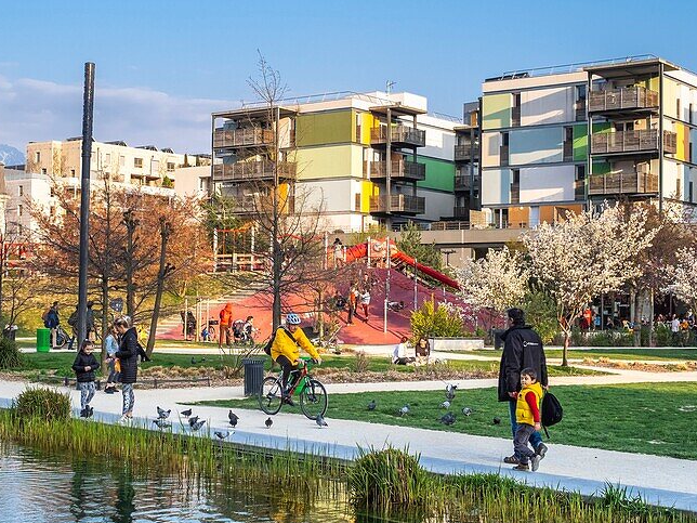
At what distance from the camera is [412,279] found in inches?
2191

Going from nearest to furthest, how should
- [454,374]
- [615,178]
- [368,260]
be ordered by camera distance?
1. [454,374]
2. [368,260]
3. [615,178]

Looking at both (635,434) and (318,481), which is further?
(635,434)

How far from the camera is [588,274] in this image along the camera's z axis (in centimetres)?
3307

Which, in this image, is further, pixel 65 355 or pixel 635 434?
pixel 65 355

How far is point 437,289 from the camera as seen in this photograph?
55.2 metres

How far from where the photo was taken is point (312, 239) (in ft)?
110

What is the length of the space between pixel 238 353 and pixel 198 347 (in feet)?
32.1

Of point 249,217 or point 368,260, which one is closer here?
point 249,217

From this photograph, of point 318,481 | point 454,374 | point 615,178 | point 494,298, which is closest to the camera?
point 318,481

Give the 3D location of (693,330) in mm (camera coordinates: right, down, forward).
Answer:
(14892, 2993, 52713)

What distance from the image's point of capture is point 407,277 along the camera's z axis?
55.4 metres

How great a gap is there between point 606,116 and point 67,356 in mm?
49710

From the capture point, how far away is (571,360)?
3705 cm

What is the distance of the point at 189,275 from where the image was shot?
160 ft

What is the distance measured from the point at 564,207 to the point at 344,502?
67.3 m

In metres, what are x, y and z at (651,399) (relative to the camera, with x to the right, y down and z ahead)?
(5.75, 2.61, 23.18)

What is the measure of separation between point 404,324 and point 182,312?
9.32 m

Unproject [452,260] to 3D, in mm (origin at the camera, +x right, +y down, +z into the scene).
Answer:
(6565, -68, 76361)

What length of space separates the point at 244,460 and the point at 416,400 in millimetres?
8350

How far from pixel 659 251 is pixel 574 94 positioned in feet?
89.8

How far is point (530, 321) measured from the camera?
3313 cm

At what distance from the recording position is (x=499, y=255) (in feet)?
149
